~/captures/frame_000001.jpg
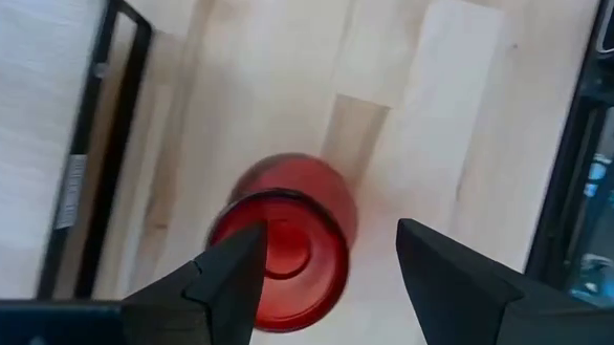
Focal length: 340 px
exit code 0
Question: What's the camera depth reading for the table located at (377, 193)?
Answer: roughly 20.0 centimetres

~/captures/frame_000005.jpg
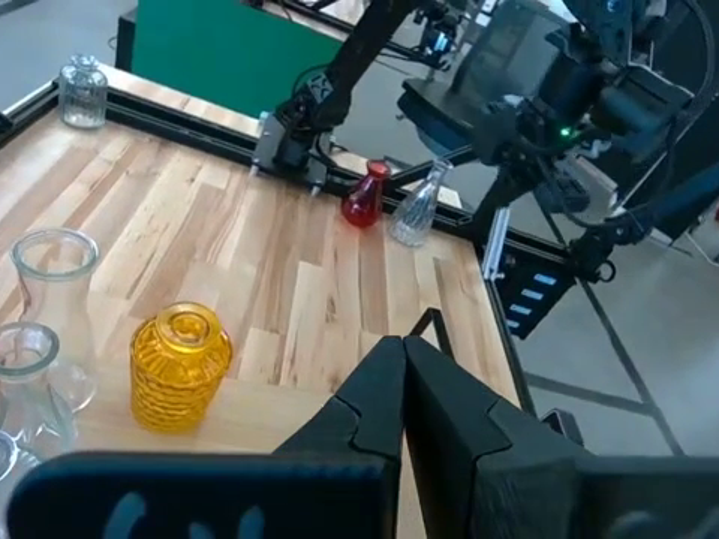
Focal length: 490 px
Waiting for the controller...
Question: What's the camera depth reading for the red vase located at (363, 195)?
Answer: roughly 77.9 centimetres

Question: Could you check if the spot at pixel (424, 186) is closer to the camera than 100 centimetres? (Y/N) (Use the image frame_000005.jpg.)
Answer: Y

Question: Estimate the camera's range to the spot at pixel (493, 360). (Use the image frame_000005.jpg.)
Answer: roughly 67.7 centimetres

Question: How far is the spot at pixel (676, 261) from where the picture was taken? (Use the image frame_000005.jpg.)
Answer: roughly 375.0 centimetres

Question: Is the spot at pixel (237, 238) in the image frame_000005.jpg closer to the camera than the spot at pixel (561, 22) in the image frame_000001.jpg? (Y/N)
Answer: N

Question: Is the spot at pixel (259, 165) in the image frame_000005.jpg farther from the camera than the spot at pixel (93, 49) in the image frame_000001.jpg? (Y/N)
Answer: Y

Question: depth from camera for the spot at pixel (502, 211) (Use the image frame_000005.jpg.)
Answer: roughly 84.0 centimetres

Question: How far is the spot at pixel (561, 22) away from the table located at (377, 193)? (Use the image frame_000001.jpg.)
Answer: roughly 14.4 centimetres

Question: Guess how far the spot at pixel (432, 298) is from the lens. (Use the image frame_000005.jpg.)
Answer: roughly 73.0 centimetres

